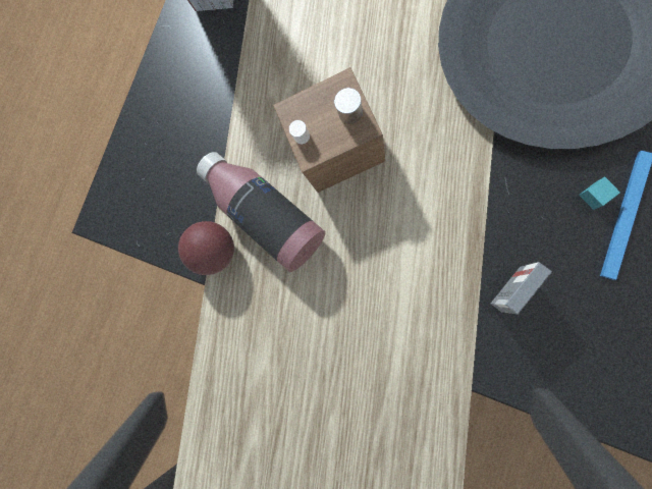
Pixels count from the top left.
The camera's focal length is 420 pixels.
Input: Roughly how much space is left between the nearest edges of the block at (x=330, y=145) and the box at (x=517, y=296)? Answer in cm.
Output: 16
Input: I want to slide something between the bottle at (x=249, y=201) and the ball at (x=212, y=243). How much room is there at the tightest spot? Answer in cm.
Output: 1
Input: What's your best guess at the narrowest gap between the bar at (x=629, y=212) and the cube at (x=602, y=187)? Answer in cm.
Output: 1
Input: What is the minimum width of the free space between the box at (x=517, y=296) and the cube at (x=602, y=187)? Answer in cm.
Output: 8
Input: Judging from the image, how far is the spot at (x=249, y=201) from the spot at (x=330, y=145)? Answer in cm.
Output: 9
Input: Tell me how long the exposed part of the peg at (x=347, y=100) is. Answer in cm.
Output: 2
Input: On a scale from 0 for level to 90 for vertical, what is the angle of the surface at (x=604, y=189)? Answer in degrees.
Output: 0
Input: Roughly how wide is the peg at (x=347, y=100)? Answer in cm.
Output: 2
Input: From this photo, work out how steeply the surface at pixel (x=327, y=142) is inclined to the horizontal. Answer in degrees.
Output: 0
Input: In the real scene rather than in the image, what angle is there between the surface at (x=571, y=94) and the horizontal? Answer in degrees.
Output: 0
